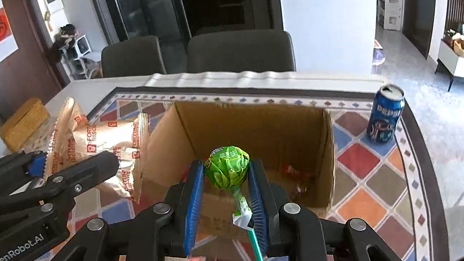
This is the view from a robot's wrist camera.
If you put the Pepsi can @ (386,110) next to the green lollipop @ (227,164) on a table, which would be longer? Pepsi can
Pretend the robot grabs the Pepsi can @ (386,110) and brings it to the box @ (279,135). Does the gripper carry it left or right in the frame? left
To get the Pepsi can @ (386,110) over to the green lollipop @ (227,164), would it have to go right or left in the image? left
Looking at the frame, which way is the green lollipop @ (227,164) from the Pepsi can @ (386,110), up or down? down
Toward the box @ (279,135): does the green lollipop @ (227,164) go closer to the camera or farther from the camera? farther
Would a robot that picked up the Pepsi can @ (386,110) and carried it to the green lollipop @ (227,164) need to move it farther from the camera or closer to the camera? closer
